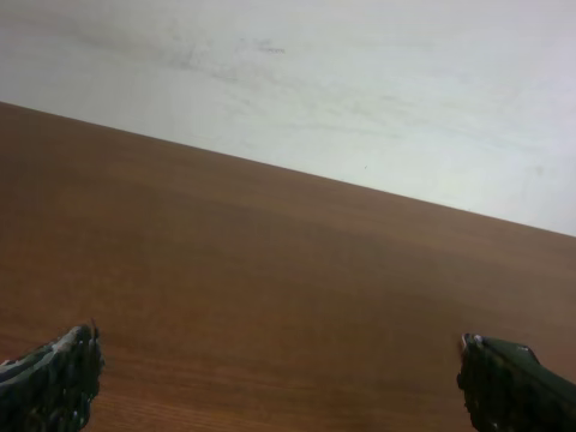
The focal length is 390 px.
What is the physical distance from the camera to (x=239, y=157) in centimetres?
61.8

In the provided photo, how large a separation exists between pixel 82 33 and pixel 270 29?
0.855 ft

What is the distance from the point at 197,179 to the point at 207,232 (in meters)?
0.122

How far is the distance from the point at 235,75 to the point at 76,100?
246 mm

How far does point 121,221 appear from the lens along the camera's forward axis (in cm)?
40.9

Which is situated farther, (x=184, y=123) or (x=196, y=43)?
(x=184, y=123)

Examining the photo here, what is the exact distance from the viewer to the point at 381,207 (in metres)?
0.588

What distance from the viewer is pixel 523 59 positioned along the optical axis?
531 millimetres

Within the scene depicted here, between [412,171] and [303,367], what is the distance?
0.410 metres

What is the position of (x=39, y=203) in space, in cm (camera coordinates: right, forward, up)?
(-25.9, 40.2, 1.3)

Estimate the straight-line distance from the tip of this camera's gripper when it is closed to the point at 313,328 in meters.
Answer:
0.257

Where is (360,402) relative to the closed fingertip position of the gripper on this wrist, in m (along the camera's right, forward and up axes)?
(0.055, 0.194, -0.106)

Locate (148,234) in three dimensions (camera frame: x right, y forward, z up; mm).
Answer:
(-144, 402, -19)

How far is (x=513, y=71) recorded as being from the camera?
21.22 inches

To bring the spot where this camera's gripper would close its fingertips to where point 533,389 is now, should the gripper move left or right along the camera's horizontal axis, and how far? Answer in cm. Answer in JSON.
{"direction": "right", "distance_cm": 4.7}

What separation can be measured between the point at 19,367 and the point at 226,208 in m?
0.412

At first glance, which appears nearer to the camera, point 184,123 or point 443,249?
point 443,249

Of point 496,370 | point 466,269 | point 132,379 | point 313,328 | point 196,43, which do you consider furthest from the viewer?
point 196,43

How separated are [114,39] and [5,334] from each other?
1.395ft

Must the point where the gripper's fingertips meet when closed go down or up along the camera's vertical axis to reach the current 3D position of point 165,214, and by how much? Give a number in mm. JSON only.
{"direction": "up", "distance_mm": 36}

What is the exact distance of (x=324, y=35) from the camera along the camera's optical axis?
52.8cm

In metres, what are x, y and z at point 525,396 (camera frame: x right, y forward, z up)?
(0.046, 0.075, -0.035)

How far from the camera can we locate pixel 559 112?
562 millimetres

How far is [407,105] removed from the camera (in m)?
0.568

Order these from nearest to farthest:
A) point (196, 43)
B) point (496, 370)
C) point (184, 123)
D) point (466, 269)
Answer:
point (496, 370)
point (466, 269)
point (196, 43)
point (184, 123)

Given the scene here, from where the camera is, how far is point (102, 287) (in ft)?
1.075

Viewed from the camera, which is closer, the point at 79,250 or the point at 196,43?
the point at 79,250
